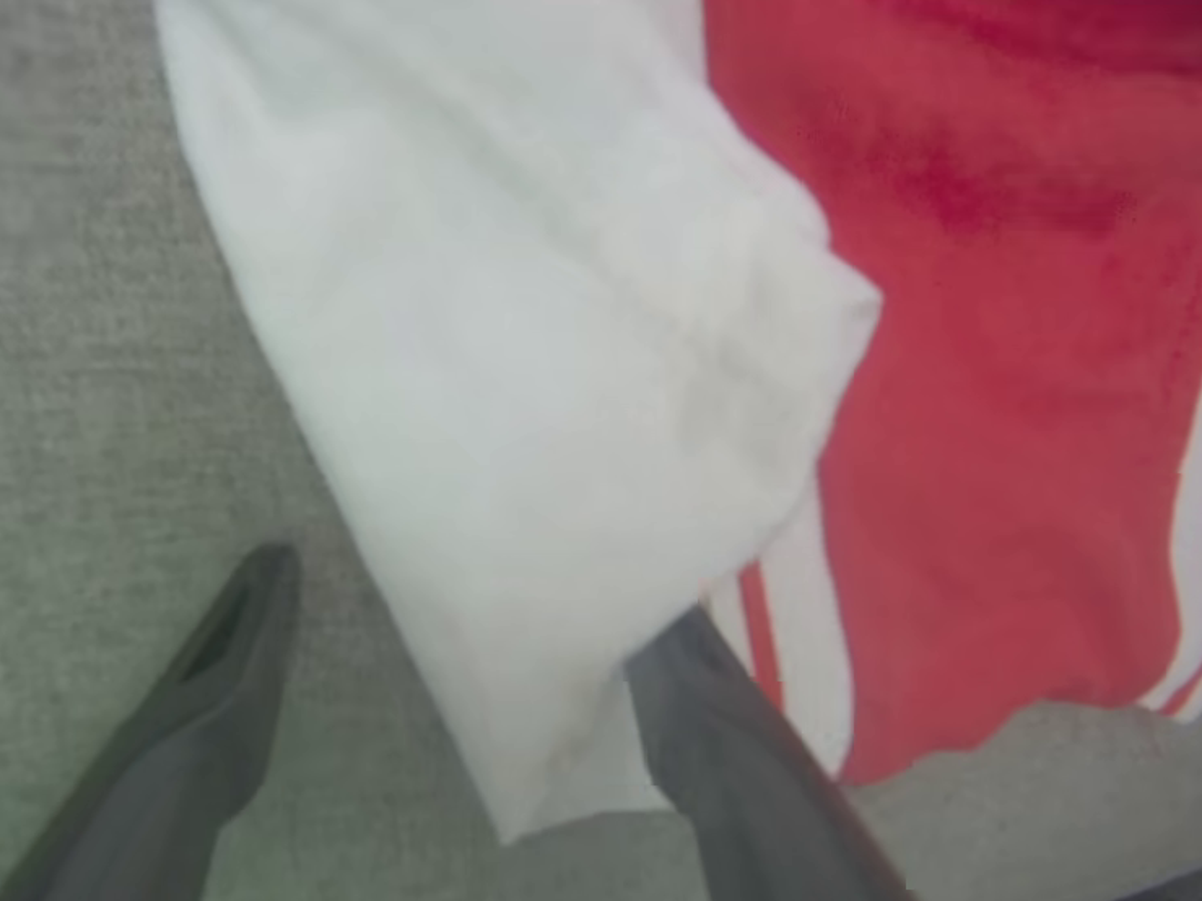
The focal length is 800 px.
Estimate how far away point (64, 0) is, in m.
0.085
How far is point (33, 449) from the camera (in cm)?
9.0
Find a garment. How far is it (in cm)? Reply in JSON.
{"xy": [558, 304], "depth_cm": 9.0}
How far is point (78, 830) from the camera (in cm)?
6.6
